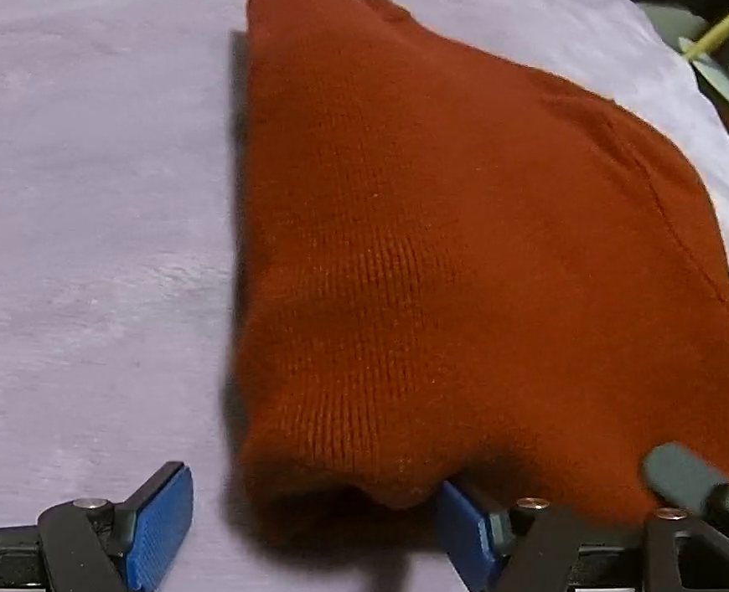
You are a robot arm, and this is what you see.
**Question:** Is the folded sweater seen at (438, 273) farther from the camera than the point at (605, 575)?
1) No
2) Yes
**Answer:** 2) Yes

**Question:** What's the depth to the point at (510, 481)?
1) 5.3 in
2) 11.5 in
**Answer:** 1) 5.3 in

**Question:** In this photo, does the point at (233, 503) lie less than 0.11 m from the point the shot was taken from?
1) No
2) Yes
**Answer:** 1) No

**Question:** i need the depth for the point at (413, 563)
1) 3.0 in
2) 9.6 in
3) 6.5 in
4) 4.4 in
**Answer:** 3) 6.5 in

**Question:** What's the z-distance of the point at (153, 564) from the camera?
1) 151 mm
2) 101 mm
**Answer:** 2) 101 mm

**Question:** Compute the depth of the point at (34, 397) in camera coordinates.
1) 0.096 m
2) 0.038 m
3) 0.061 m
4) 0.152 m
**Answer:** 4) 0.152 m

